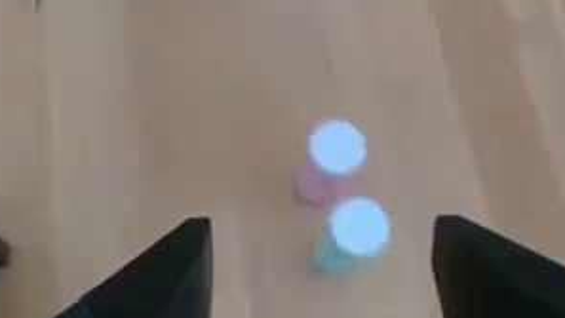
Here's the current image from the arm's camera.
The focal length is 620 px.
<question>Estimate the real-world distance between the spot at pixel column 550, row 145 and the spot at pixel column 196, row 115.
(A) 50 millimetres
(B) 210 millimetres
(C) 130 millimetres
(D) 81 millimetres</question>
<answer>B</answer>
<question>the camera and the spot at pixel column 196, row 115 more than 800 millimetres apart?
(A) No
(B) Yes</question>
<answer>A</answer>
<question>From the camera, how far is the spot at pixel column 550, row 145?
(A) 370 millimetres
(B) 178 millimetres</question>
<answer>A</answer>
<question>What's the depth of the spot at pixel column 240, row 124 in this frame?
(A) 348 millimetres
(B) 245 millimetres</question>
<answer>A</answer>
<question>What is the distance between the camera and the spot at pixel column 383, row 29?
(A) 382 millimetres
(B) 179 millimetres</question>
<answer>A</answer>
<question>Let me know how far beyond the spot at pixel column 134, row 313 the spot at pixel column 50, row 63 sits along the viewing direction.
(A) 571 millimetres
(B) 275 millimetres
(C) 1185 millimetres</question>
<answer>B</answer>
<question>How far into the scene is the spot at pixel column 215, row 242, counting from the camera?
(A) 1431 millimetres
(B) 3005 millimetres
(C) 682 millimetres
(D) 325 millimetres</question>
<answer>D</answer>
